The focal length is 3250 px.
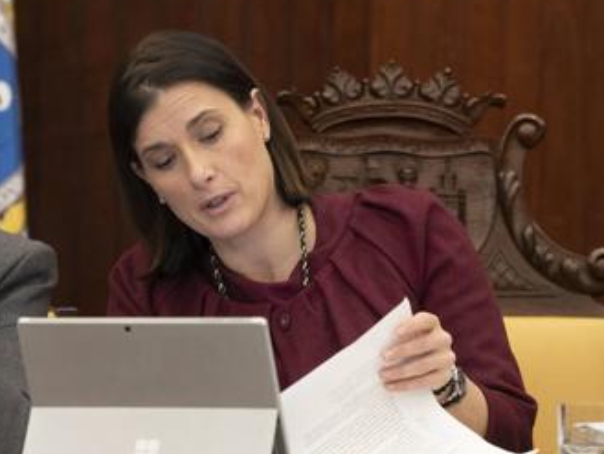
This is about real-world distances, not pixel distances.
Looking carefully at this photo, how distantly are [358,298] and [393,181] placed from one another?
1053mm

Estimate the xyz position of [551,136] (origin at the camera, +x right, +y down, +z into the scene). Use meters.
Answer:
(0.61, -0.22, 7.96)

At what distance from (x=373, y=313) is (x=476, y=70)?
9.70ft

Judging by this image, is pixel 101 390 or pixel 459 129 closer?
pixel 101 390

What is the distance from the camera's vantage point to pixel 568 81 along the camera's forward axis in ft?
26.1

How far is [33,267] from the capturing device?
485 centimetres

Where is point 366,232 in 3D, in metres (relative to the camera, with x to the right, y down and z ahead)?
(0.10, 0.01, 5.23)

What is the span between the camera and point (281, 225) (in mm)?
5268

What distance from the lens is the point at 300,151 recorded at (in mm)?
5956

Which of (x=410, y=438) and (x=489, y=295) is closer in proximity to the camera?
(x=410, y=438)

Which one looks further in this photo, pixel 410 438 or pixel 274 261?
pixel 274 261

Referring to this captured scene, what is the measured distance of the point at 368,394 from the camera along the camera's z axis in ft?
12.5

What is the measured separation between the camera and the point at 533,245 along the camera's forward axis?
606 cm

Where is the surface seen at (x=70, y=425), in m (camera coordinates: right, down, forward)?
(-0.23, 0.20, 3.26)

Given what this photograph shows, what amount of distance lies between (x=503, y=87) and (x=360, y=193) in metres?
2.62

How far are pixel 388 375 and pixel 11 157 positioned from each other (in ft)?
11.2

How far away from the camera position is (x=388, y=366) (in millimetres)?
3819

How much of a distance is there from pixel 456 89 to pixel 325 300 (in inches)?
48.1

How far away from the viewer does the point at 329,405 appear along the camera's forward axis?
372cm

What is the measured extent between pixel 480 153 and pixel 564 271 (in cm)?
27

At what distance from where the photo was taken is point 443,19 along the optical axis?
7965 mm

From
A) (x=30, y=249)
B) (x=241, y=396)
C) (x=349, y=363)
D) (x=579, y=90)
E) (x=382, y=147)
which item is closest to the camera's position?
(x=241, y=396)

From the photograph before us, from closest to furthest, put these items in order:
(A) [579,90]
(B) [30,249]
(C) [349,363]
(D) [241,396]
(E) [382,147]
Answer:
(D) [241,396] < (C) [349,363] < (B) [30,249] < (E) [382,147] < (A) [579,90]
